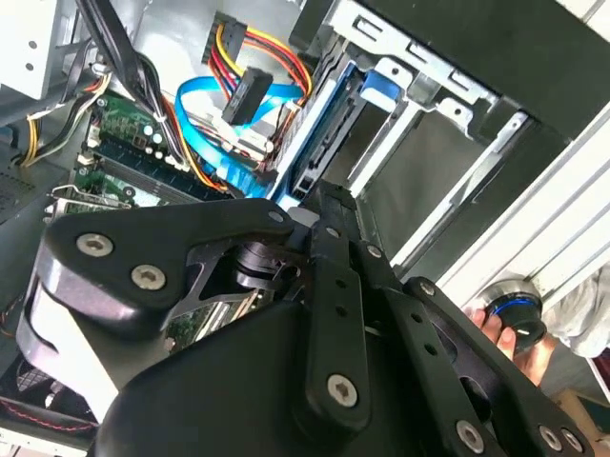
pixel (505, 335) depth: 39.7 cm.
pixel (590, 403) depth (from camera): 189.9 cm.
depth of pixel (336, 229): 12.4 cm.
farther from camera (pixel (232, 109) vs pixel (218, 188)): Pixel (218, 188).
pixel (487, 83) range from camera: 15.3 cm.
